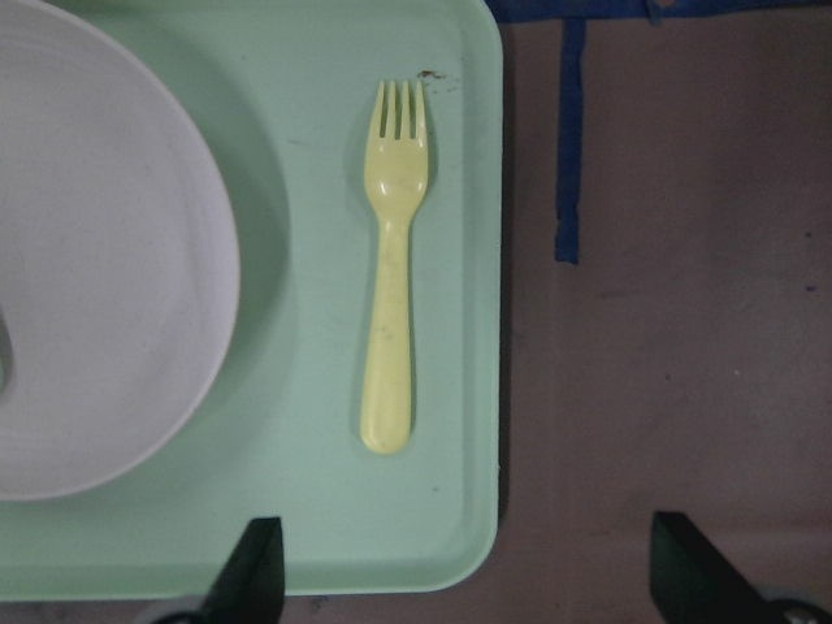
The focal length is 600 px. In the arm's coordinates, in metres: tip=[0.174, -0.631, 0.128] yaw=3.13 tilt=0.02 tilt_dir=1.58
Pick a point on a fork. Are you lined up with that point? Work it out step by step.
Fork: at (397, 146)
Where the gripper would land: (445, 405)
Offset right in the picture ≈ -0.020 m
Offset up in the picture ≈ 0.118 m
Picture right, in the arm's axes = (cos(yaw), sin(yaw)) = (cos(3.13), sin(3.13)) = (-1.000, 0.012)
Picture up, in the arm's axes = (-sin(yaw), cos(yaw)) = (-0.012, -1.000)
Move = offset right * picture right + offset up * picture up = -0.020 * (-1.000, 0.012) + 0.118 * (-0.012, -1.000) = (0.019, -0.118) m
Goal = tip + move = (0.174, -0.631) + (0.019, -0.118) = (0.193, -0.749) m
Distance to move = sqrt(0.019^2 + (-0.118)^2) = 0.120 m
Lined up (within 0.02 m)? 0.120 >= 0.02, so no
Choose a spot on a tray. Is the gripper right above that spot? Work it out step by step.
Tray: at (276, 77)
Where the gripper would land: (445, 405)
Offset right in the picture ≈ -0.072 m
Offset up in the picture ≈ 0.148 m
Picture right, in the arm's axes = (cos(yaw), sin(yaw)) = (cos(3.13), sin(3.13)) = (-1.000, 0.012)
Picture up, in the arm's axes = (-sin(yaw), cos(yaw)) = (-0.012, -1.000)
Move = offset right * picture right + offset up * picture up = -0.072 * (-1.000, 0.012) + 0.148 * (-0.012, -1.000) = (0.070, -0.149) m
Goal = tip + move = (0.174, -0.631) + (0.070, -0.149) = (0.244, -0.780) m
Distance to move = sqrt(0.070^2 + (-0.149)^2) = 0.165 m
Lined up (within 0.02 m)? 0.165 >= 0.02, so no
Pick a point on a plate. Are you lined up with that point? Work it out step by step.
Plate: at (120, 265)
Where the gripper would land: (445, 405)
Offset right in the picture ≈ -0.146 m
Offset up in the picture ≈ 0.068 m
Picture right, in the arm's axes = (cos(yaw), sin(yaw)) = (cos(3.13), sin(3.13)) = (-1.000, 0.012)
Picture up, in the arm's axes = (-sin(yaw), cos(yaw)) = (-0.012, -1.000)
Move = offset right * picture right + offset up * picture up = -0.146 * (-1.000, 0.012) + 0.068 * (-0.012, -1.000) = (0.145, -0.070) m
Goal = tip + move = (0.174, -0.631) + (0.145, -0.070) = (0.319, -0.701) m
Distance to move = sqrt(0.145^2 + (-0.070)^2) = 0.161 m
Lined up (within 0.02 m)? 0.161 >= 0.02, so no
